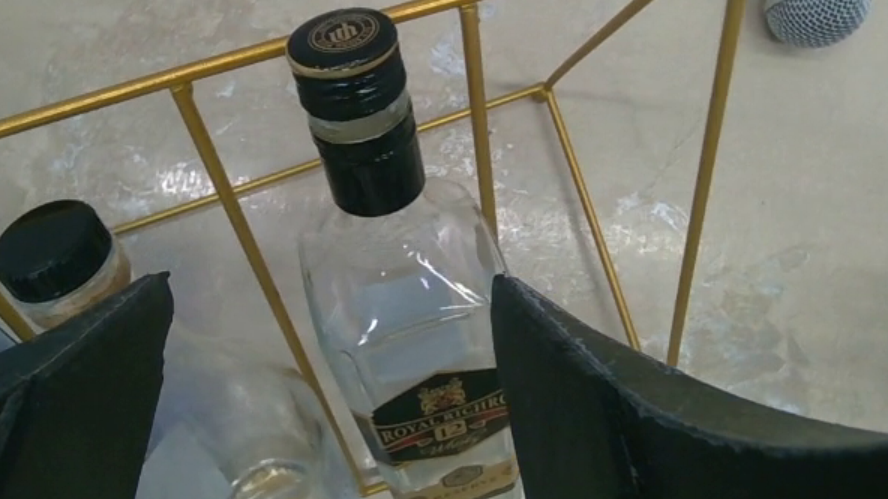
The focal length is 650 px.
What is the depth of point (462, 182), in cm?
38.2
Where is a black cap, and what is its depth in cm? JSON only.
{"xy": [53, 249], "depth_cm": 16.2}
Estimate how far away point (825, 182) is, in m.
0.386
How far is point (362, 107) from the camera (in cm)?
16.0
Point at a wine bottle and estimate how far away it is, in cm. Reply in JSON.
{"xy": [396, 252], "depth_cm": 19.6}
